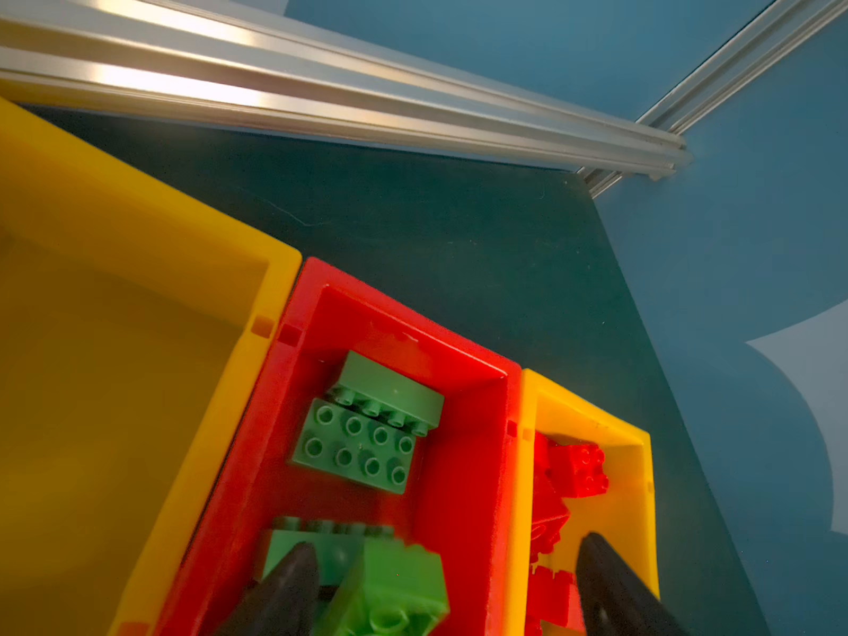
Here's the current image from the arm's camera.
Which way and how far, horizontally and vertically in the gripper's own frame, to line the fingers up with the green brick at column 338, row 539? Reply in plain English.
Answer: The sideways and vertical offset from the gripper's axis to the green brick at column 338, row 539 is 4.5 cm left and 5.5 cm down.
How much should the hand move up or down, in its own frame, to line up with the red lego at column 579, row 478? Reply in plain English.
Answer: The up/down move of the end effector in its own frame that lines it up with the red lego at column 579, row 478 is 8.5 cm down.
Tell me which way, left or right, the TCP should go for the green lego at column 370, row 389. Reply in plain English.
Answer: Relative to the gripper, the green lego at column 370, row 389 is on the left.
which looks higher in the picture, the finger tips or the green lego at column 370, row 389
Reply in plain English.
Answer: The green lego at column 370, row 389 is higher in the picture.
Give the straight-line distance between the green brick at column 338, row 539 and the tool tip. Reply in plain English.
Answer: Distance from the claw tips to the green brick at column 338, row 539 is estimated at 8.5 cm.
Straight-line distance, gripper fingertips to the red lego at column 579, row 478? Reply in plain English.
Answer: Distance from the claw tips to the red lego at column 579, row 478 is estimated at 16.6 cm.
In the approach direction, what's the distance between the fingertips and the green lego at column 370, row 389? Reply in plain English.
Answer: Moving straight along its axis, the tool tip reaches the level of the green lego at column 370, row 389 after 10.1 cm.
